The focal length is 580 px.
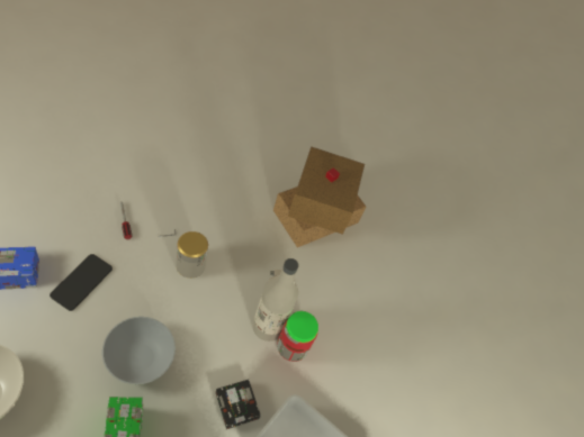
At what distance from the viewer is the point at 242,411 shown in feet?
4.127

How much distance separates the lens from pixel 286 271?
117.1 centimetres

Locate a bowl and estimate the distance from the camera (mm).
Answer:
[138,349], 1315 mm

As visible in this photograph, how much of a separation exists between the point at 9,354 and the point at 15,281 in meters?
0.185

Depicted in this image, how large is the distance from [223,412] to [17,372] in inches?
17.33

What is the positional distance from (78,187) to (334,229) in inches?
27.30

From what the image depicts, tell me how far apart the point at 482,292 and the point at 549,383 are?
274mm

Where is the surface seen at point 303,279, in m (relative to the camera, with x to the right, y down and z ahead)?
(0.029, 0.158, 1.510)

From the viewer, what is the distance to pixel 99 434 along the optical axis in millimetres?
1203

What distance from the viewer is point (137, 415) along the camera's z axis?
1.167 m

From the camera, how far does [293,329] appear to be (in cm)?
128.4

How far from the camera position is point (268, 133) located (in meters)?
1.782

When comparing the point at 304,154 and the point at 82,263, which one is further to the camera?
the point at 304,154

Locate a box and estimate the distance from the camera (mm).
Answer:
[123, 433], 1142 mm

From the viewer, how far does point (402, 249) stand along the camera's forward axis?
1.625 metres

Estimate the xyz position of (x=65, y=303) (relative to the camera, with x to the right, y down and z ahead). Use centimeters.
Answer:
(-52.6, 19.9, 133.8)

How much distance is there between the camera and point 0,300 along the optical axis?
1321mm

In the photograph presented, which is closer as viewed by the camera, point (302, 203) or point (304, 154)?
point (302, 203)
